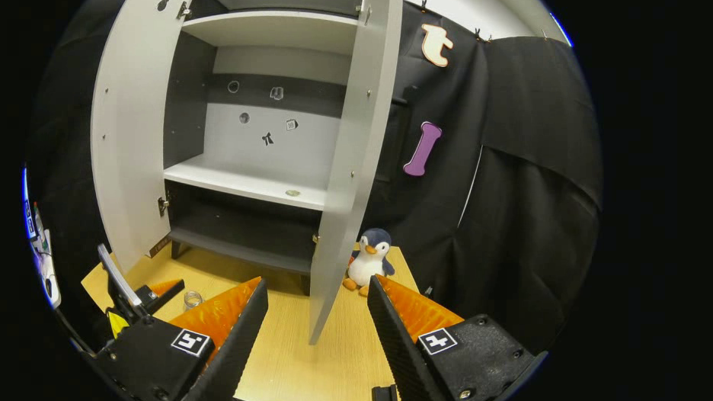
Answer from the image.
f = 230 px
**Question:** Does the table @ [296, 367] fall at a range of less than 70 cm from the camera? (Y/N)
**Answer:** Y.

**Question:** Please report the distance between the lens and point [489, 280]. Report lengths in cm.
**Answer:** 93.0 cm.

**Question:** Depth reading at the plush penguin @ [370, 260], in cm?
**Answer:** 66.9 cm.

**Question:** In three-dimensional space, how far apart are point [489, 280] and the plush penguin @ [370, 260], in cm?
**Answer:** 74.6 cm.

**Question:** Which sits further from the lens, point [470, 329] or point [423, 109]?
**Answer:** Point [423, 109].

